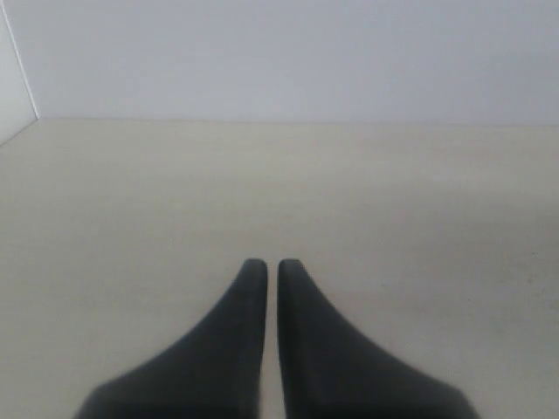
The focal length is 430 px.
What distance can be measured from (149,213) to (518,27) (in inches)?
21.33

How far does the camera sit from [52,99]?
714 mm

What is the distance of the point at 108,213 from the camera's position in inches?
19.15

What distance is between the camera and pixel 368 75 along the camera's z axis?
64.4 centimetres

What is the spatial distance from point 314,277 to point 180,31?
1.398 ft

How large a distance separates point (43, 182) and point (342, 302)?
0.410 m

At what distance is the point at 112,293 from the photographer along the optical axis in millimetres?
382

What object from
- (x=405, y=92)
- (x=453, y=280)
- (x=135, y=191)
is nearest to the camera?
(x=453, y=280)

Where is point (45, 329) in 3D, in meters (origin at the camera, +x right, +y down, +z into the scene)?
(-0.187, 0.112, 0.350)

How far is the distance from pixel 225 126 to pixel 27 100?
32.6cm

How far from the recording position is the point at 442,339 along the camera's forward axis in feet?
1.097

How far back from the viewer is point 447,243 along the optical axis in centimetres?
42.9

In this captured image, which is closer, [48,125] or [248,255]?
[248,255]

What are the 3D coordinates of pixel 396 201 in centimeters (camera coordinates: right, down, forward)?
(13.6, 1.3, 49.5)

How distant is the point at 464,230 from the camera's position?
448 mm

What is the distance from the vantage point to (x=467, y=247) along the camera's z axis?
1.394 feet

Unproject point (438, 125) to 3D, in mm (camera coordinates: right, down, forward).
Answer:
(251, -101, 674)

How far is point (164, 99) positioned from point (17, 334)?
437mm

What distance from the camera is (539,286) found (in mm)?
379

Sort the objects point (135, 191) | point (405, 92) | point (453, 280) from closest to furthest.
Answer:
point (453, 280), point (135, 191), point (405, 92)

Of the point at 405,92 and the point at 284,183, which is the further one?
the point at 405,92

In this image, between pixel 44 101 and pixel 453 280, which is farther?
pixel 44 101

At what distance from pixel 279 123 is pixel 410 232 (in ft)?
1.043
